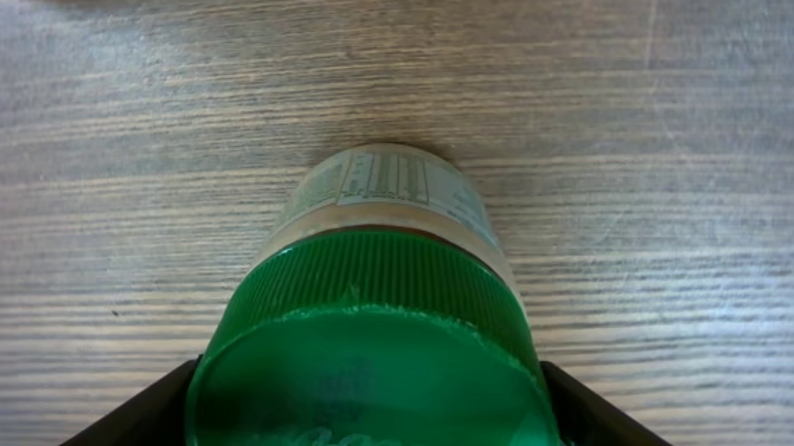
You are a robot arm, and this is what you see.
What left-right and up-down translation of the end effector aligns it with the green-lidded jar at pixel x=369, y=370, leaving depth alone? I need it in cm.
Right: 0.0 cm, up: 2.1 cm.
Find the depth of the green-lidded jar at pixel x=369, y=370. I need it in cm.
Around 6.8 cm.
